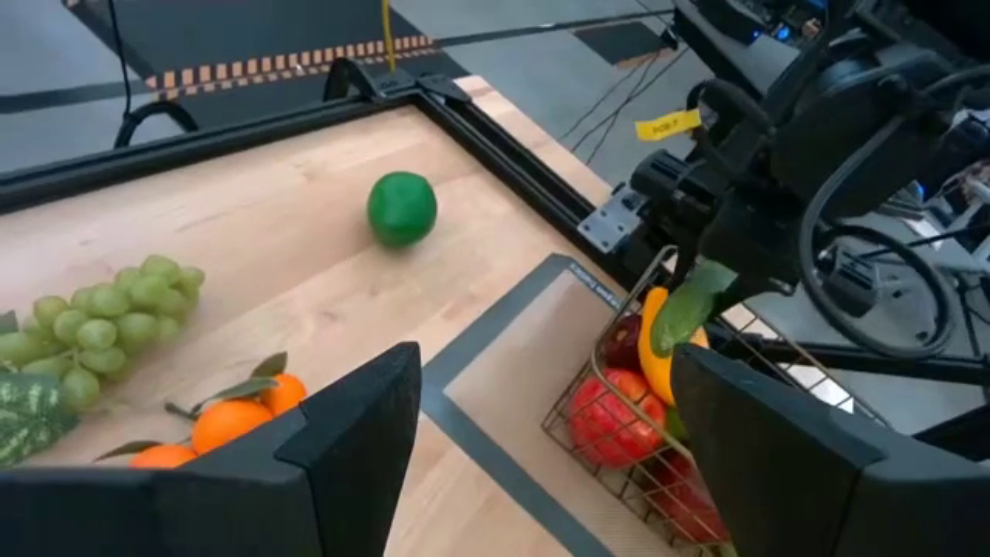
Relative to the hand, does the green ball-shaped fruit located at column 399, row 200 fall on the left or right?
Horizontally, the green ball-shaped fruit located at column 399, row 200 is offset from the gripper to the left.

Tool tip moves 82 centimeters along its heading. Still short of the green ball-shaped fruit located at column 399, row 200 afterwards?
No.

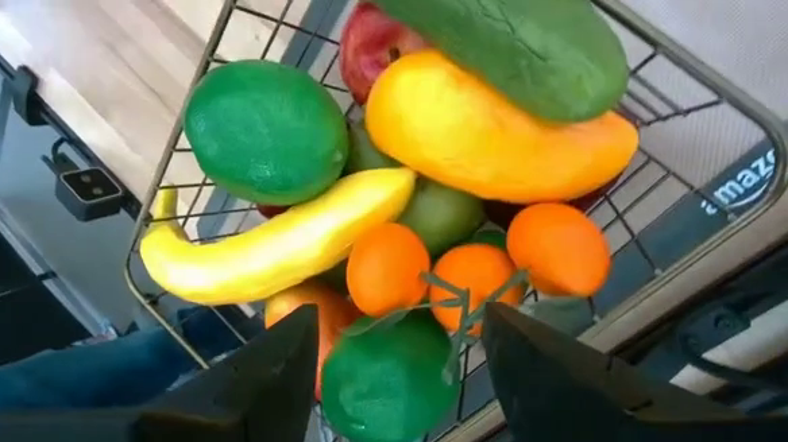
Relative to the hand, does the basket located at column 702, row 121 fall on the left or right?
Horizontally, the basket is offset from the gripper to the right.

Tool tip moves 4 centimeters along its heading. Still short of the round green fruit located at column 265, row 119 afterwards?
Yes.

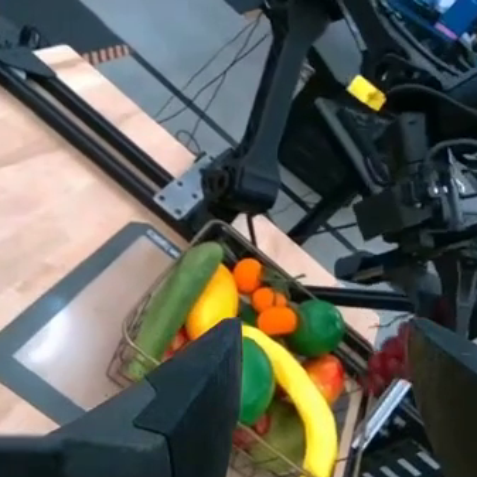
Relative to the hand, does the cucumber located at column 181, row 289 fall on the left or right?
Horizontally, the cucumber located at column 181, row 289 is offset from the gripper to the left.

